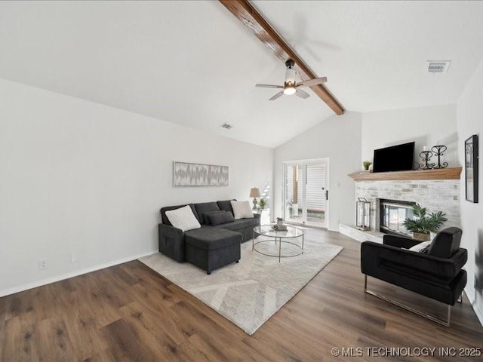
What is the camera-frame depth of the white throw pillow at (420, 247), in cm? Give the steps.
Edge pixels: (410, 250), (431, 241)
True span parallel to the image plane ≈ 27.3 cm
Apparent span = √((431 − 410)² + (250 − 241)²) = 23 px
Focal length ≈ 210 px
Depth = focal length × true span / apparent span = 210 × 27.3 / 23 = 249.3 cm
